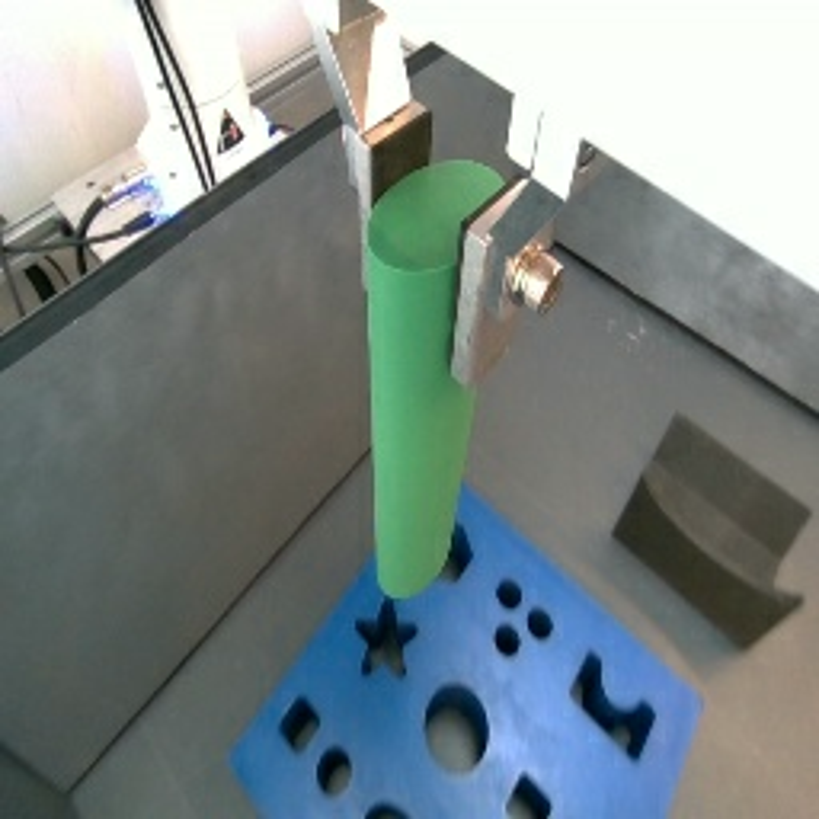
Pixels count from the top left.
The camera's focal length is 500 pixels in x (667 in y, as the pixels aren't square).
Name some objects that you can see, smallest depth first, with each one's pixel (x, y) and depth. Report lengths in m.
blue shape sorter board: [500, 689], 0.344 m
dark gray curved block: [699, 516], 0.449 m

